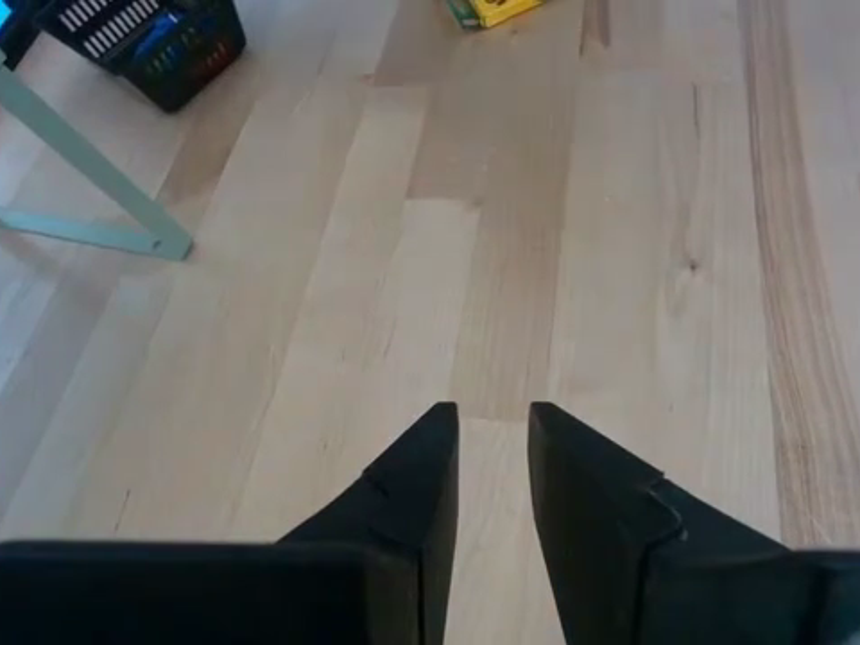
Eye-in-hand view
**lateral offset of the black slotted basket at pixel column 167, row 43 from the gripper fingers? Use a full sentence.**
The arm's lateral step to align the jaws with the black slotted basket at pixel column 167, row 43 is 0.207 metres left.

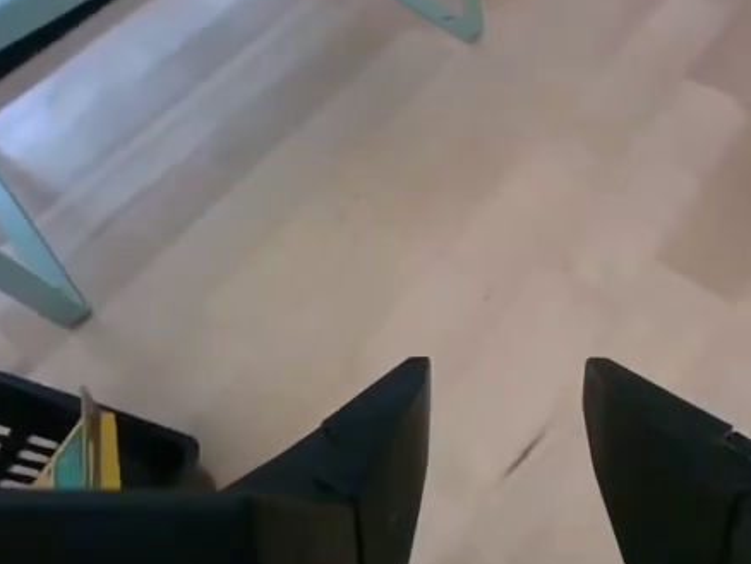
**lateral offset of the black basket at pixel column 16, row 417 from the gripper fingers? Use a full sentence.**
The arm's lateral step to align the jaws with the black basket at pixel column 16, row 417 is 0.207 metres left.

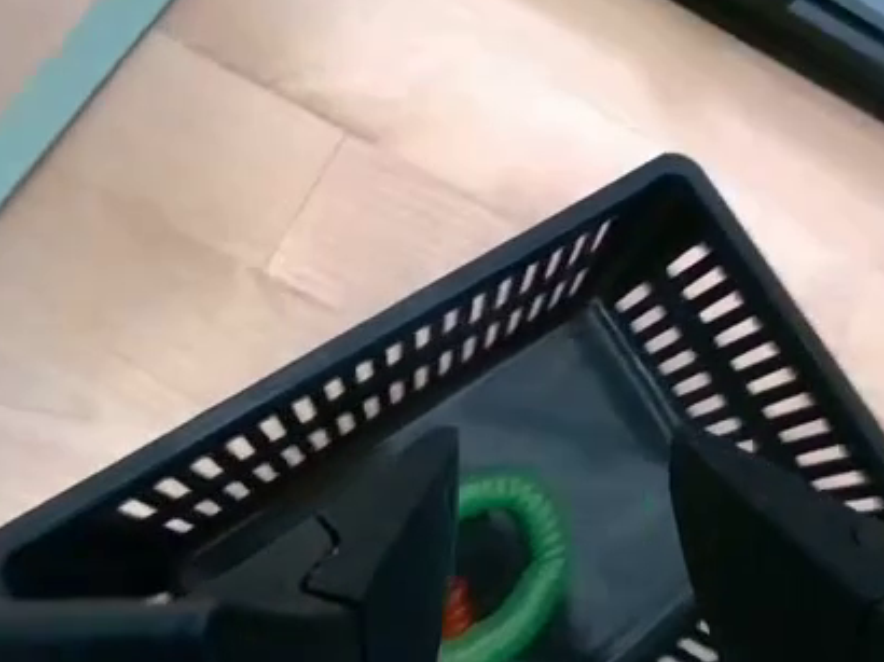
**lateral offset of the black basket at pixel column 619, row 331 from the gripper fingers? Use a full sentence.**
The arm's lateral step to align the jaws with the black basket at pixel column 619, row 331 is 0.020 metres right.

